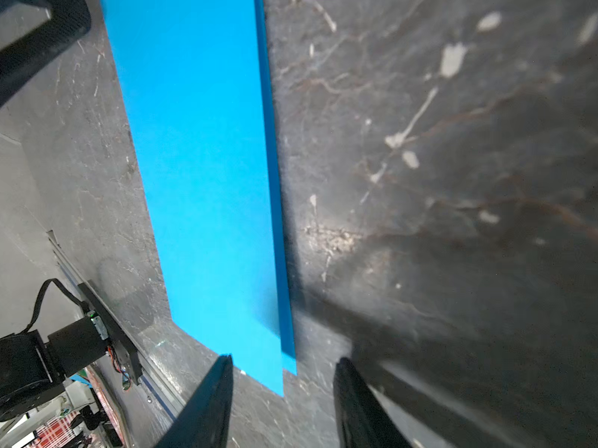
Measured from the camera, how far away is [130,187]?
17.3 cm

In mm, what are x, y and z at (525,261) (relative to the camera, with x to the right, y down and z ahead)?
(50, 8, 59)

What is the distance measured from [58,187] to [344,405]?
16.60 inches

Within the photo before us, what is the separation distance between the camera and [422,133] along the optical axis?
6.2 cm

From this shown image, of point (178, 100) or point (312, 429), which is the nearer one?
point (178, 100)

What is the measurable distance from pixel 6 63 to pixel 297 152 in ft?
0.444

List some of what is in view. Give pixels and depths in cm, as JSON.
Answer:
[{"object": "paper", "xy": [207, 174], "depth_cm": 11.0}]

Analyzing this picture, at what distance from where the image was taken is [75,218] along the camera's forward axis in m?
0.307

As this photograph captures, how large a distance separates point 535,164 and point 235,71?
0.084 meters

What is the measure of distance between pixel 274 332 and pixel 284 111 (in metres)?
0.087

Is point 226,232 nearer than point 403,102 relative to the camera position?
No

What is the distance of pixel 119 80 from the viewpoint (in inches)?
5.17

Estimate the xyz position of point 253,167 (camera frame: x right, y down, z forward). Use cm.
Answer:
(-1.7, -2.0, 9.3)

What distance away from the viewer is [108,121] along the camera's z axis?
16.3cm

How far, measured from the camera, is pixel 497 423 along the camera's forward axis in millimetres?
73

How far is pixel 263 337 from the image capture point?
4.70 inches

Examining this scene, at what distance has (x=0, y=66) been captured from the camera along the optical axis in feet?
0.332

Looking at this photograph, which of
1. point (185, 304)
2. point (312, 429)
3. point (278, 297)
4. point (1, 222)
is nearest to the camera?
point (278, 297)
